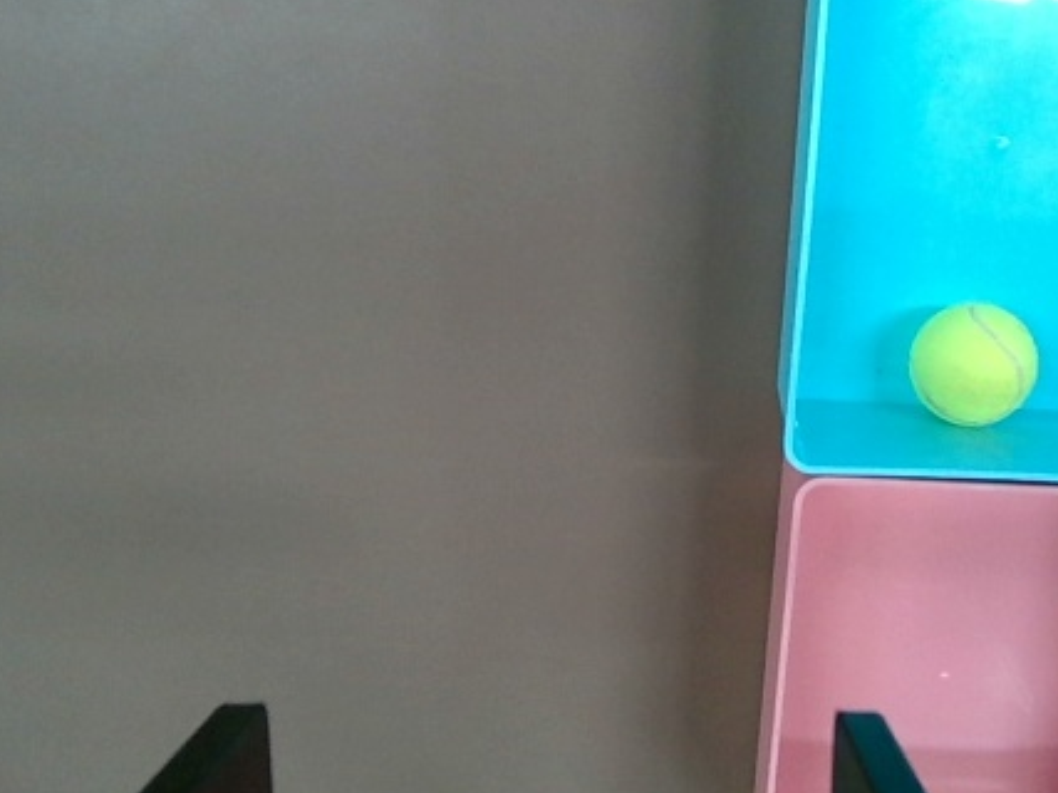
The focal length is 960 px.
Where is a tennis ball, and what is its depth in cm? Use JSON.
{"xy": [972, 360], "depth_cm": 50.1}
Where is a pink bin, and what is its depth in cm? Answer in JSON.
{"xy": [1049, 638], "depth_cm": 59.7}
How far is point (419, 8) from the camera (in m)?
0.515
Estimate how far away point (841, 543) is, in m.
0.583
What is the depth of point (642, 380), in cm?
56.4
